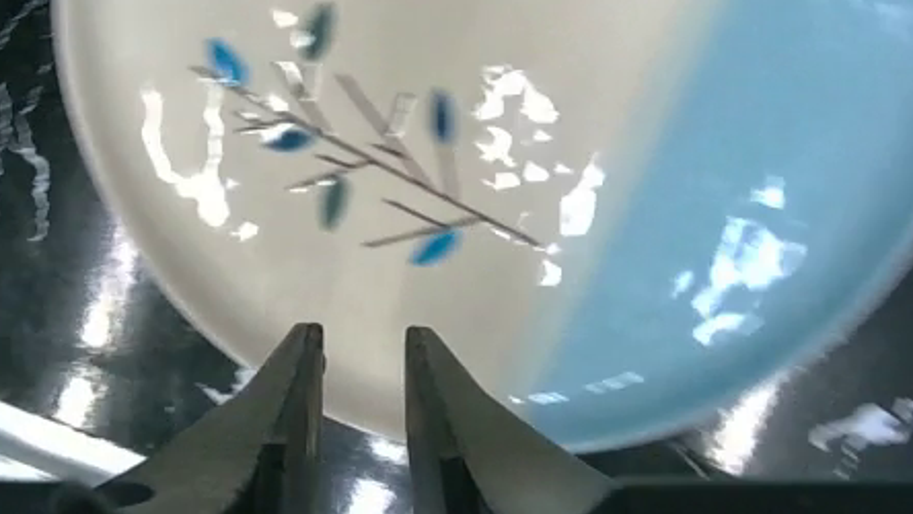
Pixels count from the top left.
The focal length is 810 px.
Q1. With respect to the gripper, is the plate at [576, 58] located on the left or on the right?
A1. Right.

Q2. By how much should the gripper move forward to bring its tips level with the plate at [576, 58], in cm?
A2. 7.1 centimeters.

